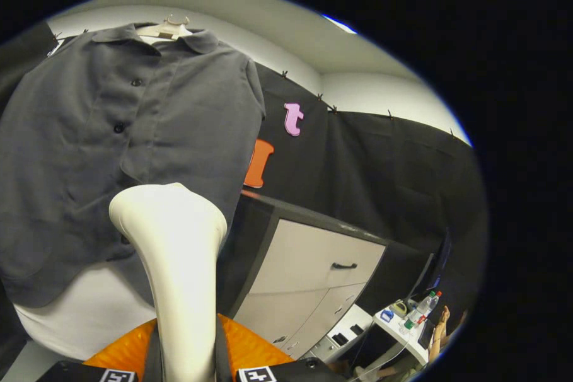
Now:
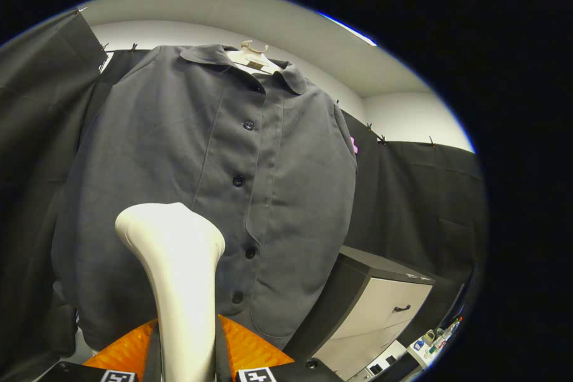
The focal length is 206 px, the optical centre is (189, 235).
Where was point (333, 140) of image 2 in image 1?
[238, 90]
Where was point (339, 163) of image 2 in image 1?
[240, 108]
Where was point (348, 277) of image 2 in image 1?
[256, 219]
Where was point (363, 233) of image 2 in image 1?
[307, 195]
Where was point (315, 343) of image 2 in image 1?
[232, 298]
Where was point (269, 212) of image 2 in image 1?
[152, 152]
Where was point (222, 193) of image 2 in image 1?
[103, 140]
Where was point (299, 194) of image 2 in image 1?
[185, 137]
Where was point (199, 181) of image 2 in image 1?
[82, 134]
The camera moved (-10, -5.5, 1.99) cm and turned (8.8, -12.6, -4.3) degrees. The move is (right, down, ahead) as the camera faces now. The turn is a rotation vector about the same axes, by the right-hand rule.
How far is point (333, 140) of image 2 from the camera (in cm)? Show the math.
Match in image 1: (238, 90)
Lens distortion: too large to triangulate
Depth ≈ 28.6 cm
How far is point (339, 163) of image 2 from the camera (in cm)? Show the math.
Match in image 1: (240, 108)
Lens distortion: too large to triangulate
Depth ≈ 29.0 cm
